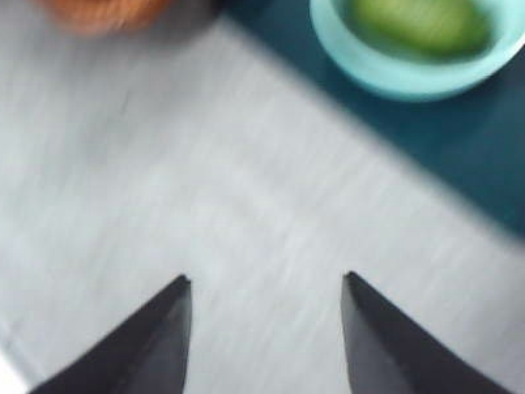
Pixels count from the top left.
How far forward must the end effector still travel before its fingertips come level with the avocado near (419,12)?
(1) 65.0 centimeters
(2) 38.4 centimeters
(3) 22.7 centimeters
3
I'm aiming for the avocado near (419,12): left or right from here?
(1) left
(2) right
2
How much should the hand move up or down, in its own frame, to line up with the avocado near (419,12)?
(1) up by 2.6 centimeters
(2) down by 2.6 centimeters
1
